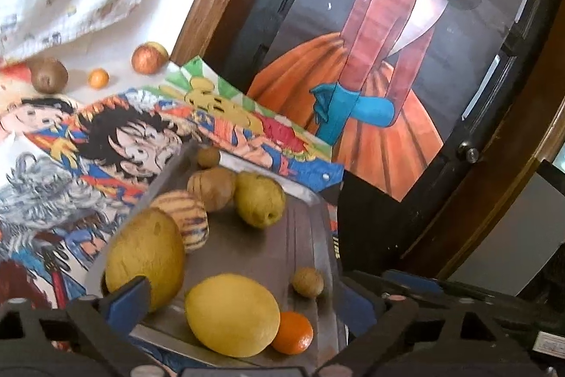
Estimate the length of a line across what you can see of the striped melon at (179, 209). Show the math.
True size ≈ 4.9 cm
Endpoints: (166, 192), (205, 242)
Size in pixels = sqrt((205 - 166)^2 + (242 - 192)^2) = 63 px
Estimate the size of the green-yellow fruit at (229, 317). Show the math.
True size ≈ 5.4 cm
Endpoints: (197, 339), (269, 291)
Size in pixels = sqrt((269 - 197)^2 + (339 - 291)^2) = 87 px
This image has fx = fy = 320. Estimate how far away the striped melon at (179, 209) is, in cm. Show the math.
Distance from the camera = focal length * true size / size in pixels = 320 * 4.9 / 63 = 24.9 cm
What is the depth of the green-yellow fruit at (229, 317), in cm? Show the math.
Distance from the camera = focal length * true size / size in pixels = 320 * 5.4 / 87 = 19.9 cm
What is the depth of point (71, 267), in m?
0.195
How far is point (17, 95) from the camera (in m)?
0.332
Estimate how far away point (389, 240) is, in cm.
102.6
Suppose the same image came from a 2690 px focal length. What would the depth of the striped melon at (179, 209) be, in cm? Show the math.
Distance from the camera = focal length * true size / size in pixels = 2690 * 4.9 / 63 = 209.2 cm
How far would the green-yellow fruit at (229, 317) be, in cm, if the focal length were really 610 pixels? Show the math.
Distance from the camera = focal length * true size / size in pixels = 610 * 5.4 / 87 = 37.9 cm
